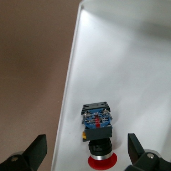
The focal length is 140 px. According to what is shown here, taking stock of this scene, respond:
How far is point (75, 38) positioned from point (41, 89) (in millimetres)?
195

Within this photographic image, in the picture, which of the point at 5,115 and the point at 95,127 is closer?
the point at 95,127

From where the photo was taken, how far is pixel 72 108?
233 mm

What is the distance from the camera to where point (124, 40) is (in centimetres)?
19.3

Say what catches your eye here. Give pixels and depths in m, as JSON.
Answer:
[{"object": "red button", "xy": [97, 130], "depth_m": 0.178}, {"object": "open white drawer", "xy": [134, 71], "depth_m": 0.217}]

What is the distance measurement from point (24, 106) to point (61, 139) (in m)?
0.158

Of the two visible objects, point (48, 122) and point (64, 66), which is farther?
point (48, 122)

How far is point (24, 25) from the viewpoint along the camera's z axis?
0.321 metres

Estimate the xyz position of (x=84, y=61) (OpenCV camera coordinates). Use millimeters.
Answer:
(0, -35, 205)

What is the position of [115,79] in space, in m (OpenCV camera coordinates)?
(0.048, -0.009, 0.220)

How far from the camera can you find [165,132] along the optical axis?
23.3 centimetres

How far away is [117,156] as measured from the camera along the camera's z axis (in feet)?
0.790

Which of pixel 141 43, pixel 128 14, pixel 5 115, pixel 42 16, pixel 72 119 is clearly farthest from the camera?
pixel 5 115

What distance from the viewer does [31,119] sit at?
14.04 inches

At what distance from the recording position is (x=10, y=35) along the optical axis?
32.5cm

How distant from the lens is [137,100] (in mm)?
228

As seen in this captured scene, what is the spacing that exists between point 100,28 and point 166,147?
0.230 m

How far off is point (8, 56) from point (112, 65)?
25.3 centimetres
